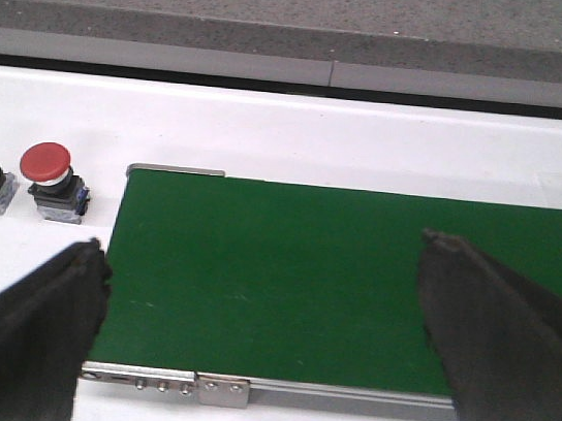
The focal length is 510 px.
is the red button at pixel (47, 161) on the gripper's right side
nope

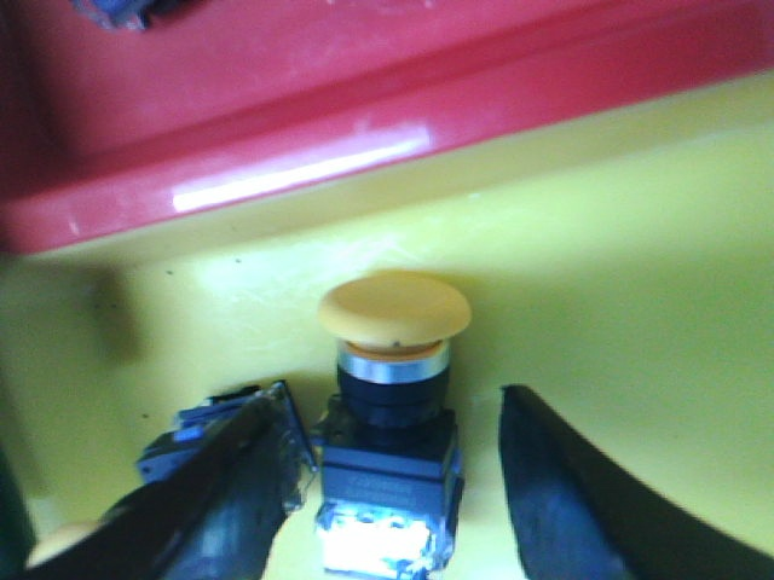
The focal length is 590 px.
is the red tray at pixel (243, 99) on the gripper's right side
nope

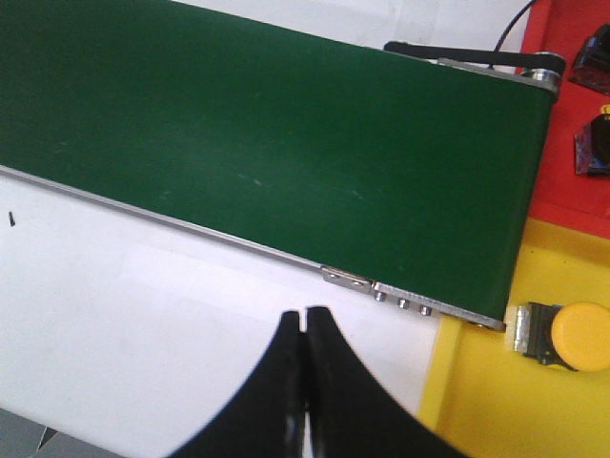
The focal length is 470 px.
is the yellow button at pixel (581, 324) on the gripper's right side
yep

